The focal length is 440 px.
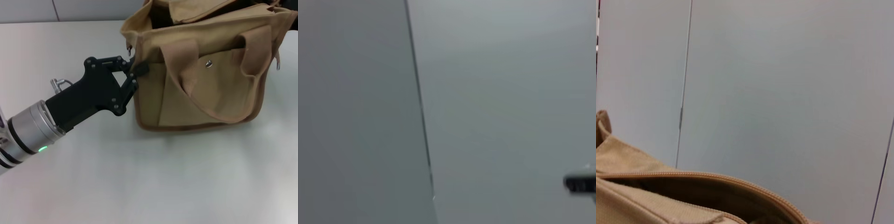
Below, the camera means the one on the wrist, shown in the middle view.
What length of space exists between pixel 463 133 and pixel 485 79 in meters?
0.128

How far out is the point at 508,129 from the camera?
0.927 metres

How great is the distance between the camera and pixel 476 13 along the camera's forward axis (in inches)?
40.01

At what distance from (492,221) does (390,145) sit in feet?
0.847

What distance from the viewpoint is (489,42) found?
3.243 ft

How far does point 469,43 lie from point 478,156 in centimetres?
26.0

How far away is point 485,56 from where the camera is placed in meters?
0.985

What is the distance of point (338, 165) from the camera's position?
27.76 inches

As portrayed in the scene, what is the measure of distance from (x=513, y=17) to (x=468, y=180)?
0.369m

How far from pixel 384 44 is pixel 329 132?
1.026ft

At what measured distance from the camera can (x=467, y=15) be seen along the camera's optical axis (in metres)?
1.024

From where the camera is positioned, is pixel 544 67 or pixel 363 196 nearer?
pixel 363 196

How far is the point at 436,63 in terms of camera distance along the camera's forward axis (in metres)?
1.028

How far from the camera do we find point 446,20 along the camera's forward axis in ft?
3.424

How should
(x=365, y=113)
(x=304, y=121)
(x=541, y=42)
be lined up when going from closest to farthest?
(x=304, y=121) < (x=365, y=113) < (x=541, y=42)

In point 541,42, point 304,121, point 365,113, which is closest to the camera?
point 304,121

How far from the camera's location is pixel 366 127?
818 mm

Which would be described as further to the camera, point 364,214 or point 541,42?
point 541,42

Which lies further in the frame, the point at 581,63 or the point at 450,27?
the point at 450,27

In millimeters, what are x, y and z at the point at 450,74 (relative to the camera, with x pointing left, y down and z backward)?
(-7, -85, -1008)

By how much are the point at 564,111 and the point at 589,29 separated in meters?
0.175

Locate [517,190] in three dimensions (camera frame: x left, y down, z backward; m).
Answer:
(-0.142, 0.159, -0.890)

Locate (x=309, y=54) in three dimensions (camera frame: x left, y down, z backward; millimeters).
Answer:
(221, -93, -717)
